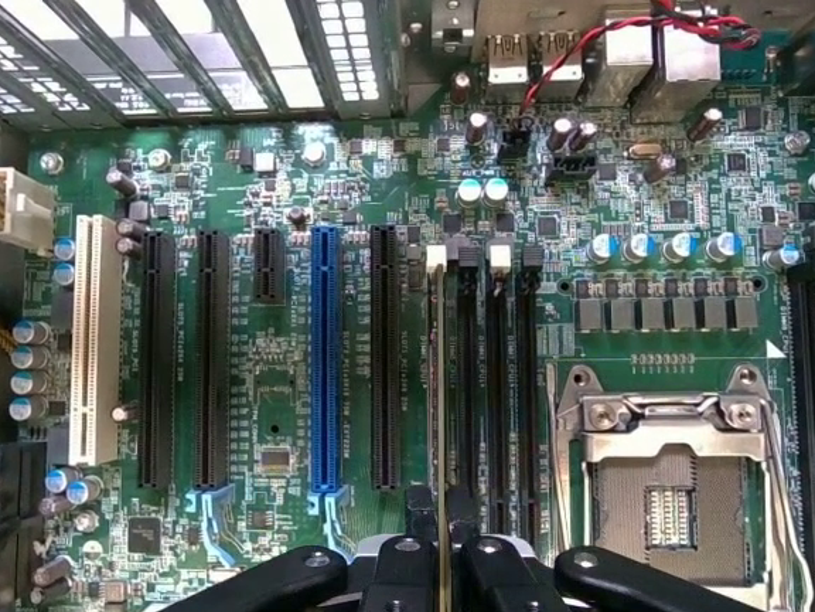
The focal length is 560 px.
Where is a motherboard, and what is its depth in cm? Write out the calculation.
Location: (273, 383)
Endpoints: (18, 364), (792, 336)
Size in the image = √((792 - 18)² + (364 - 336)²) = 775 px
Physical size ≈ 26.9 cm
Distance from the camera = focal length · physical size / size in the image = 560 · 26.9 / 775 = 19.4 cm
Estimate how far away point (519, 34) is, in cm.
18.4
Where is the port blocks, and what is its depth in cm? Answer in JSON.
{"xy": [508, 60], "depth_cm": 18.5}
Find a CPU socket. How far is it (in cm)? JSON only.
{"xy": [669, 489], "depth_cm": 18.5}
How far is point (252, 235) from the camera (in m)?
0.20
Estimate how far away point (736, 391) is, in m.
0.19
